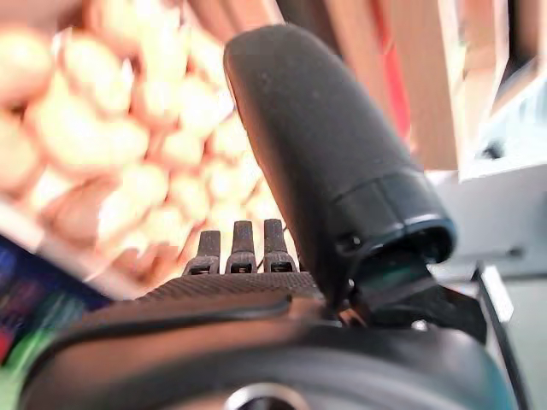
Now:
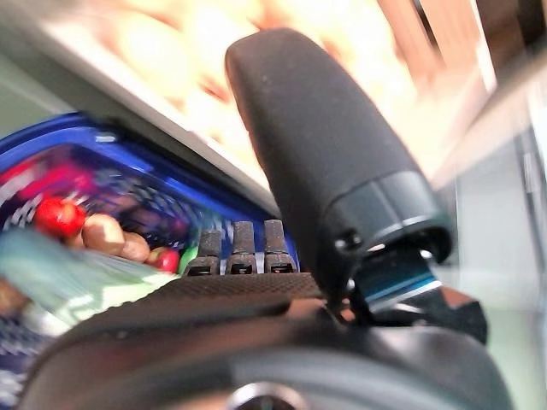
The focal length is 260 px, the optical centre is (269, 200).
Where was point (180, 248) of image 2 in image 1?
[18, 332]
